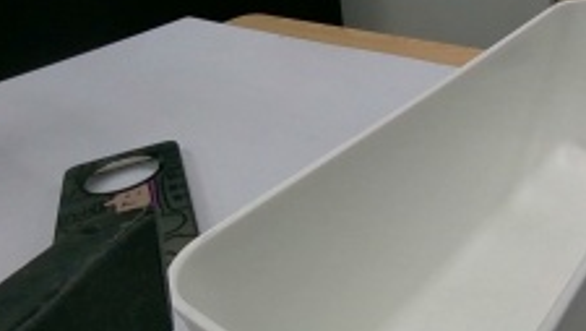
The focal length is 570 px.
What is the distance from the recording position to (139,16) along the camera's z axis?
140.3cm

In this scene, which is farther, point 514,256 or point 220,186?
point 220,186

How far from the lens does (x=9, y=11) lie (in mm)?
1215

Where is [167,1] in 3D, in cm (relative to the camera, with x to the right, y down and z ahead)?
(-29.1, -39.4, 144.9)

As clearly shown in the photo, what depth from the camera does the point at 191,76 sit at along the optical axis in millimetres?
586

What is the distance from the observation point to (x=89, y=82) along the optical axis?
62.8 centimetres

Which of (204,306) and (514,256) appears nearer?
(204,306)

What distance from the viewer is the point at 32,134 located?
52.4 centimetres

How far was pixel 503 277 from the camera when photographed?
0.255 metres

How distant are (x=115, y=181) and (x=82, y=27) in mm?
1004

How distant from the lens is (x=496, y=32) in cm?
159.6

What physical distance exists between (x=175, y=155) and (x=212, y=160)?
0.081 ft

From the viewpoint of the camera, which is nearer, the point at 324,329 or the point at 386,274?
the point at 324,329

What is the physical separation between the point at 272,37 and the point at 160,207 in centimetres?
35.6

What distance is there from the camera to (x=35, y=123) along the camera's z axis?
0.548 meters

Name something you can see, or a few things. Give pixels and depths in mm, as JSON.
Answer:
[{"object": "phone case", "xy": [128, 188], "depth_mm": 381}, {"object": "white bin", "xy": [467, 267], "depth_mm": 266}]

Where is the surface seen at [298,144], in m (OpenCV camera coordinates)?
(0.005, -0.015, 0.416)

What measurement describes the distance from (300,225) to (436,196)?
3.28 inches
